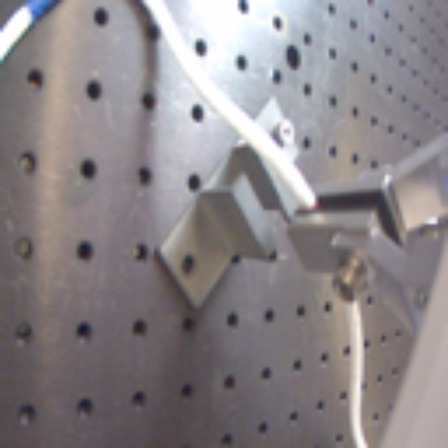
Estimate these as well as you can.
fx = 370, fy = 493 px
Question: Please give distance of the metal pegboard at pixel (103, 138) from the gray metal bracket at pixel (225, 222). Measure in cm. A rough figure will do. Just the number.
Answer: 6

